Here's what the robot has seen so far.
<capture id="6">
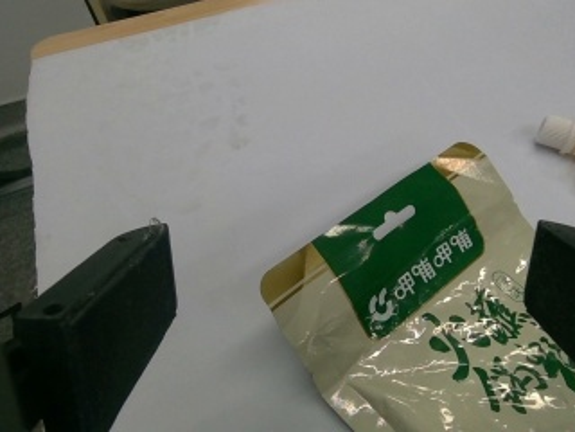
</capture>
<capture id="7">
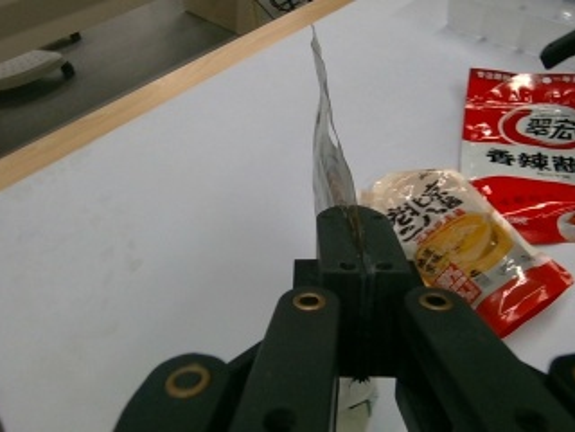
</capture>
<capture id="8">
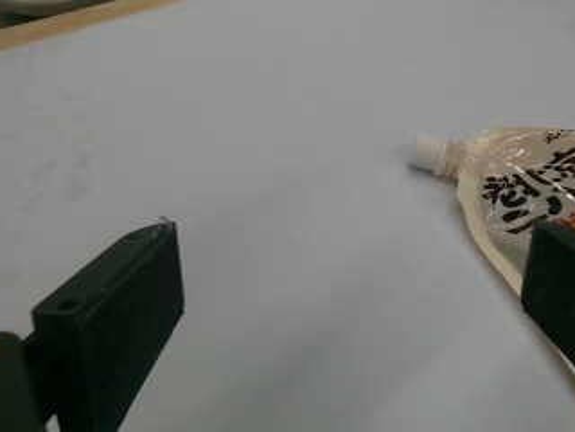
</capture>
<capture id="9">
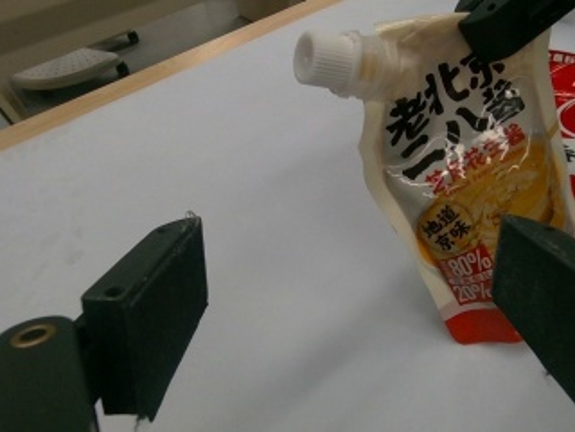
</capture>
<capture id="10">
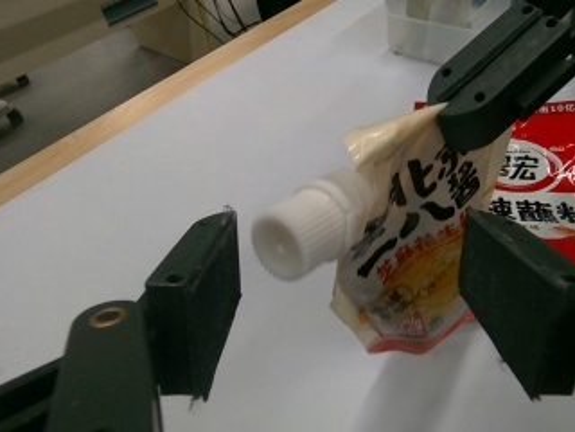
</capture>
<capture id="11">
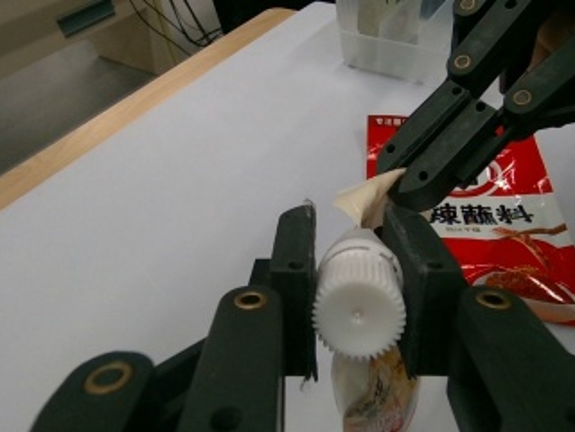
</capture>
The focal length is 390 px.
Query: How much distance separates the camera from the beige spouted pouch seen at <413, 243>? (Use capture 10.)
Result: 5.9 inches
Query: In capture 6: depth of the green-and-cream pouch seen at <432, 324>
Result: 6.5 inches
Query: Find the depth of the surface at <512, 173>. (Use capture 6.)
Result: 8.4 inches
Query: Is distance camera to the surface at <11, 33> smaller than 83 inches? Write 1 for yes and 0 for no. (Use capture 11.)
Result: 1
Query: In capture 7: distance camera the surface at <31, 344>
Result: 11.6 inches
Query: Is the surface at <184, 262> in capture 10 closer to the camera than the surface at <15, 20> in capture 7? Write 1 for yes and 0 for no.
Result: 1
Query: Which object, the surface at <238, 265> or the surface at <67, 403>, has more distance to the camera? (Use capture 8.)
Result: the surface at <238, 265>
